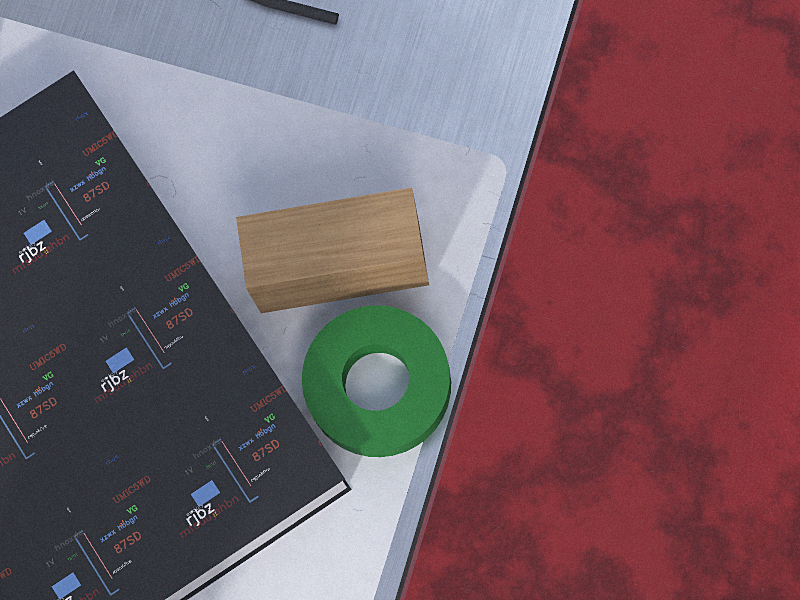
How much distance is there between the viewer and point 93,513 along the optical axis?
903mm

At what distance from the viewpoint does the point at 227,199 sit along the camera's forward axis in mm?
972

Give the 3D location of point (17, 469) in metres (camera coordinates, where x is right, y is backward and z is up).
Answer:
(-0.178, -0.910, -0.079)

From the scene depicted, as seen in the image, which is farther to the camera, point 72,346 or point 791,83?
point 791,83

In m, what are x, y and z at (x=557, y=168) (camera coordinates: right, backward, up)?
(0.136, -1.685, 0.113)

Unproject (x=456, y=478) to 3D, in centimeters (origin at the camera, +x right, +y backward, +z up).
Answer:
(4.7, -162.7, -14.8)

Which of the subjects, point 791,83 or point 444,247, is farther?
point 791,83

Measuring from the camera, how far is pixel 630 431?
1627mm

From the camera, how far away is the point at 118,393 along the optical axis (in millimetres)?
915

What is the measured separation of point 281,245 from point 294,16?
5.70 inches

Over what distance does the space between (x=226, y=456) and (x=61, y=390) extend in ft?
0.28

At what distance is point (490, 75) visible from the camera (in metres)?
0.98

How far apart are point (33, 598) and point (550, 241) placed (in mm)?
850

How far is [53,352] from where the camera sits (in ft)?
3.02

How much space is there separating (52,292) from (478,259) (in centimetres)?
20.6

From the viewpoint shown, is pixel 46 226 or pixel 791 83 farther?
pixel 791 83

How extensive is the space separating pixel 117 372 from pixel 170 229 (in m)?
0.07

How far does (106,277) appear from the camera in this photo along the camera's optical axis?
929 millimetres

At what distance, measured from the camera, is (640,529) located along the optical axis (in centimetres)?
160.8

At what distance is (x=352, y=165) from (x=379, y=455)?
0.483ft

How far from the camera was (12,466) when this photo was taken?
910 millimetres
